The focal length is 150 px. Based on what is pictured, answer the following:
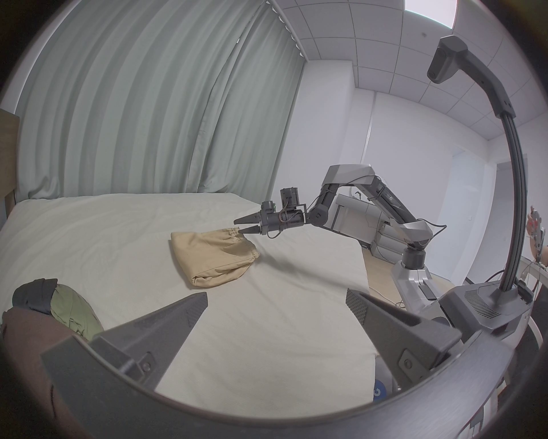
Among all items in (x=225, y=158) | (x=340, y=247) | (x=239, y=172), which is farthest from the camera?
(x=239, y=172)

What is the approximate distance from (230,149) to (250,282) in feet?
4.64

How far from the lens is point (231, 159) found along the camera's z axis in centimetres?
150.3

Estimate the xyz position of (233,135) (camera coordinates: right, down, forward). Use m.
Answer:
(-0.414, -0.869, 1.374)

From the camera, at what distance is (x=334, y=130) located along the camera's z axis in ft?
6.03

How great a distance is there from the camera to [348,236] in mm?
2564

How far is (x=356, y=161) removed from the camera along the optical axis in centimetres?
229.9

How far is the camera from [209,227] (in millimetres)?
656

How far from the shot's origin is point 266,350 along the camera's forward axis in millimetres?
222

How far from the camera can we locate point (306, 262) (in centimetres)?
58.4

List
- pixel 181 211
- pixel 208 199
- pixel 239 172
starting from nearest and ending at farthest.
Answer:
pixel 181 211
pixel 208 199
pixel 239 172

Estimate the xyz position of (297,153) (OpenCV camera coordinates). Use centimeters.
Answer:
(35.8, -99.5, 208.4)

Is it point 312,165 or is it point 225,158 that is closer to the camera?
point 225,158

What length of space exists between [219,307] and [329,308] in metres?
0.29

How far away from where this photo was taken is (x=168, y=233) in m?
0.50

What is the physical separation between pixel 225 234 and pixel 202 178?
3.589 ft

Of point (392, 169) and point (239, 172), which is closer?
point (239, 172)

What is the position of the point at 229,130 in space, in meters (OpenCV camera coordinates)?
(-0.439, -0.895, 1.313)

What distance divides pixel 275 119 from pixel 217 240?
6.446 feet

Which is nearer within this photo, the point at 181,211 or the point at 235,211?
the point at 181,211

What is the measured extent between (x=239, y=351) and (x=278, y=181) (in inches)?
87.74

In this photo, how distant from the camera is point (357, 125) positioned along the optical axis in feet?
7.16

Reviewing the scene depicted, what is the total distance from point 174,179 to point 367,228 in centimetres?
290.9
